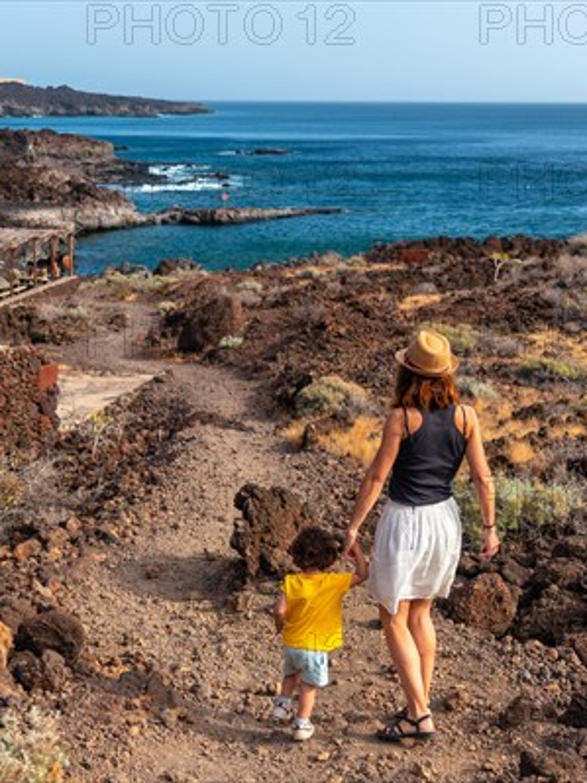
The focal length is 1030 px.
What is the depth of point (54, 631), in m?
5.617
